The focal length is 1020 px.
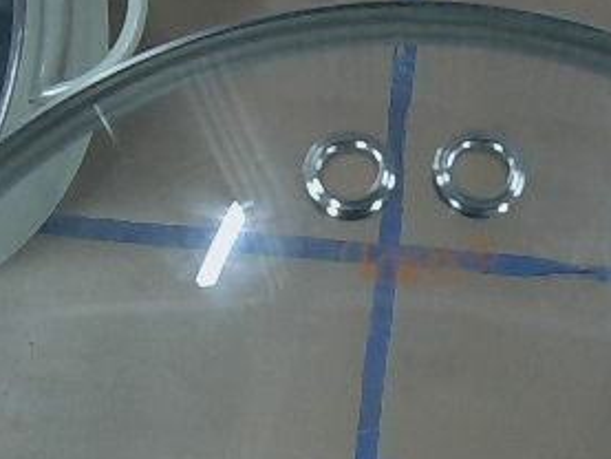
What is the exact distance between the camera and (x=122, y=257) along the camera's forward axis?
472mm

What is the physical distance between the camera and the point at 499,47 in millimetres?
205

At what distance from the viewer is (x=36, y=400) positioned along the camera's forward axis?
0.465m

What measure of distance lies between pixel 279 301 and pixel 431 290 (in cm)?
7.0

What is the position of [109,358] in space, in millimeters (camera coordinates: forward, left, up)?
(468, 90, -59)

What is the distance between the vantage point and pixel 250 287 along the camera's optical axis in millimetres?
470

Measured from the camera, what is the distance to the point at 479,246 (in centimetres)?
45.0

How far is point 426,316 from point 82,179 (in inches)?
6.62

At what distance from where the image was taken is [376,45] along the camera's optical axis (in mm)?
206

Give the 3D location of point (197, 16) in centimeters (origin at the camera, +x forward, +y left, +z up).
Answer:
(46.3, 4.8, 9.4)

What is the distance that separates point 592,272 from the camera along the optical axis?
1.521 ft

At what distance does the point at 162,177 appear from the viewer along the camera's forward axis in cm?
47.2

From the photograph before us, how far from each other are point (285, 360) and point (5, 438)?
0.131 metres

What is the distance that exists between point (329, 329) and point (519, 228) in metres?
0.098

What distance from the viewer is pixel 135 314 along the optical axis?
47.2 cm

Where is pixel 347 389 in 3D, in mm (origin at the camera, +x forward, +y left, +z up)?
(470, -19, -74)
